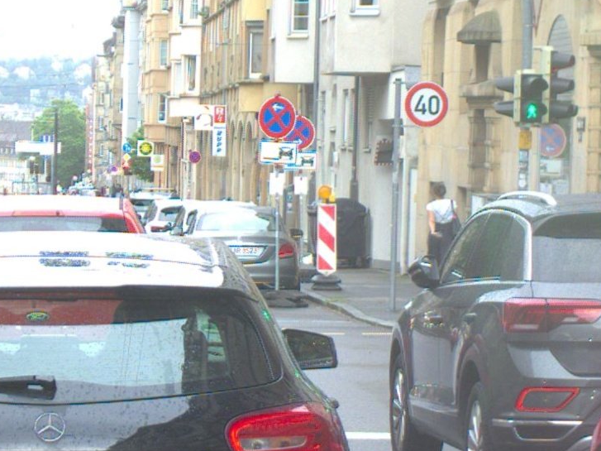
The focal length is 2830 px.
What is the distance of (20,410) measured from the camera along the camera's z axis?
24.0ft

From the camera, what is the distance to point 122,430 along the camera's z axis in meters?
7.29

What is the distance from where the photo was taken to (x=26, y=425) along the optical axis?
288 inches

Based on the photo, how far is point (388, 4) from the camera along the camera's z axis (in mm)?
56520

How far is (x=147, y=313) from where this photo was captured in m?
7.50

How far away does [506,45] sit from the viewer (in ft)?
141

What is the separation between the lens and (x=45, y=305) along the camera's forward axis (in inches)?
295

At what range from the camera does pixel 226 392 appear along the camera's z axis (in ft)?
24.2
